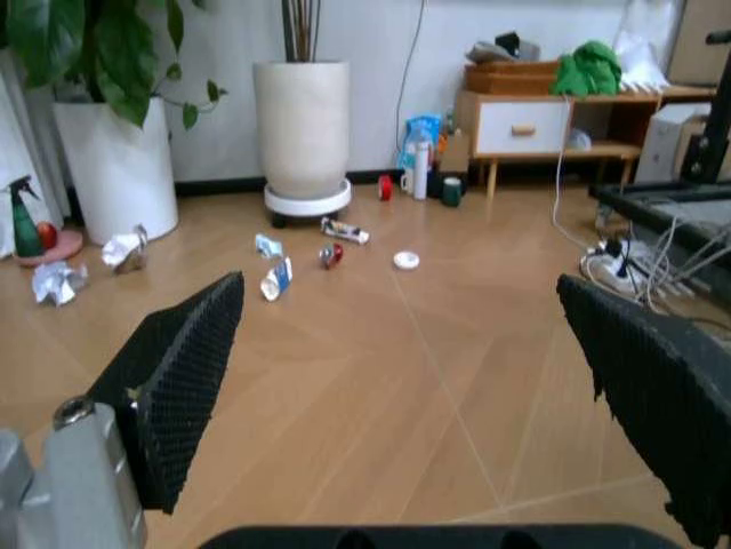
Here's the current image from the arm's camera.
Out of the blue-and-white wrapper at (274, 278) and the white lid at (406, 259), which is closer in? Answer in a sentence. Looking at the blue-and-white wrapper at (274, 278) and the white lid at (406, 259), the camera sits closer to the blue-and-white wrapper.
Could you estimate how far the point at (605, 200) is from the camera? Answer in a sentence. The distance from the camera to the point at (605, 200) comes out to 4.8 feet.
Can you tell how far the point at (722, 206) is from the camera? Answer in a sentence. Looking through the camera, the point at (722, 206) is about 4.7 feet away.
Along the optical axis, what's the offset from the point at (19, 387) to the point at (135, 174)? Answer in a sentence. Relative to the point at (19, 387), the point at (135, 174) is further back by 1.8 feet.
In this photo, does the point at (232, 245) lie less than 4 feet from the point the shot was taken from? no
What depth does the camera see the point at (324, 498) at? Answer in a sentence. The range from the camera to the point at (324, 498) is 2.2 feet.
